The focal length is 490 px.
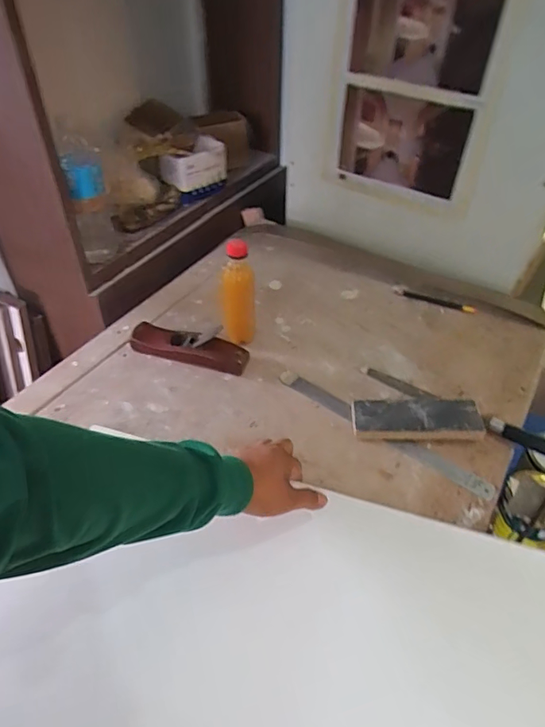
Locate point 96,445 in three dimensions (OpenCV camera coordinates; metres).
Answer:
(-0.136, 0.064, 0.384)

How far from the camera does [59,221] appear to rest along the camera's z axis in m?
0.907

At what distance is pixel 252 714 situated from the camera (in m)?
0.460

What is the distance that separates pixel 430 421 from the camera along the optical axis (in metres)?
0.690

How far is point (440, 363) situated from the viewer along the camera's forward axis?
0.797 m

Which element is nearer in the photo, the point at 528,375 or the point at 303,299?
the point at 528,375

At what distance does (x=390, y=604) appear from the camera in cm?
51.2

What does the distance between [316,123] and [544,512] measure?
1.038 meters

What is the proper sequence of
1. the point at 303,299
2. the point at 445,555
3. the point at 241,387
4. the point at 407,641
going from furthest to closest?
1. the point at 303,299
2. the point at 241,387
3. the point at 445,555
4. the point at 407,641

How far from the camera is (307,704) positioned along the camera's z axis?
46.2cm

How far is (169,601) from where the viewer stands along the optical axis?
1.713 ft

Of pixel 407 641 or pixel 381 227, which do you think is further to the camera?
pixel 381 227

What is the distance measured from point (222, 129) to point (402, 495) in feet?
3.095

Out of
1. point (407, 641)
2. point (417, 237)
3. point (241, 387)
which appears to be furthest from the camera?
point (417, 237)

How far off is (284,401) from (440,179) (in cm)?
53.6

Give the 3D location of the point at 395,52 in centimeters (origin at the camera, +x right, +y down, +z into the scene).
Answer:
(20.7, -52.4, 83.3)

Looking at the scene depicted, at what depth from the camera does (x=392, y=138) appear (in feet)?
3.014

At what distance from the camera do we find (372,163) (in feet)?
3.180

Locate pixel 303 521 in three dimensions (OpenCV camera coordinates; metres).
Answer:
(0.036, 0.184, 0.578)

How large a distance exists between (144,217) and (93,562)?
730 mm

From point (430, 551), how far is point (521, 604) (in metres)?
0.097

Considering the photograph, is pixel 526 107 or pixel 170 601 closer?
pixel 170 601

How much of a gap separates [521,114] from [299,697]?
2.881 ft
